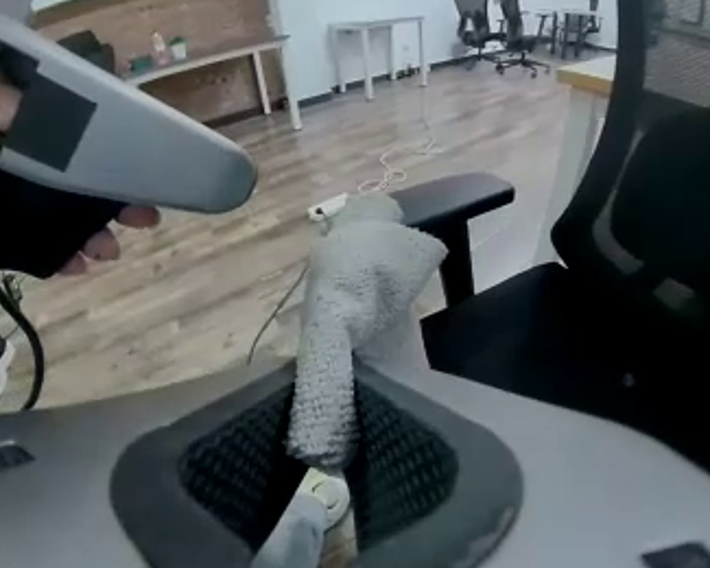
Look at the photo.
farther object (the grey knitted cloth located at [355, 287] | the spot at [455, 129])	the spot at [455, 129]
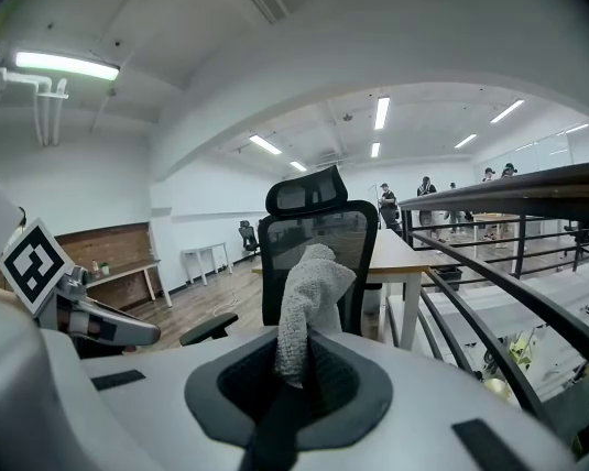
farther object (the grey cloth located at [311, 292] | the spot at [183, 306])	the spot at [183, 306]
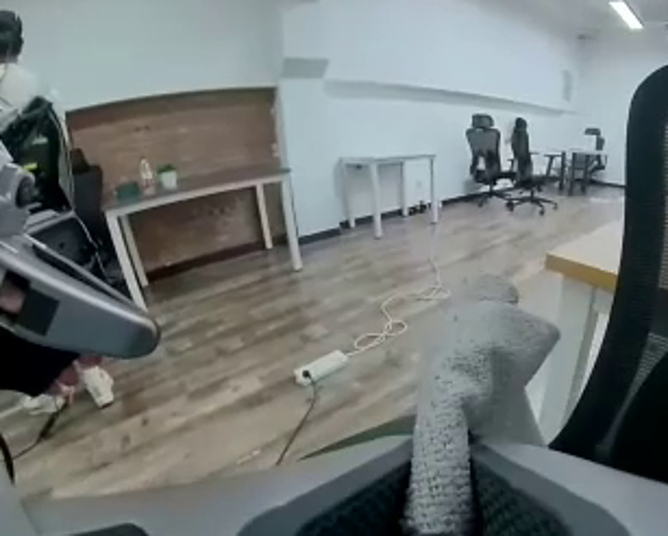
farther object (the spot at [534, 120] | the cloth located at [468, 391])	the spot at [534, 120]
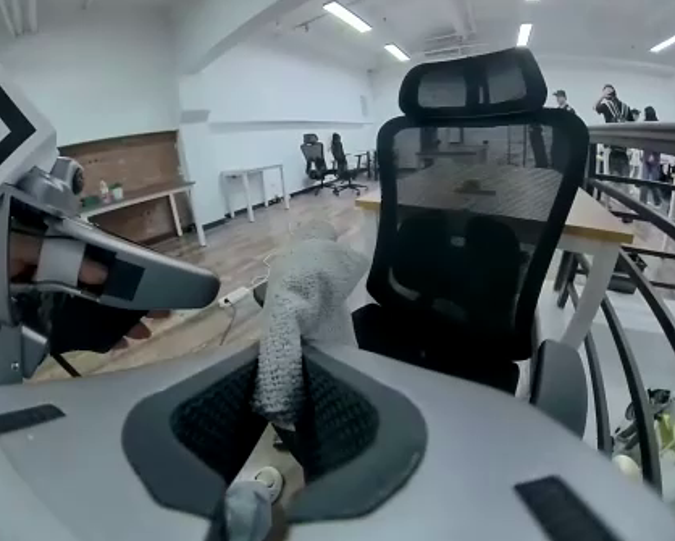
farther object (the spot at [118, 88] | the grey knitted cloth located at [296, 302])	the spot at [118, 88]
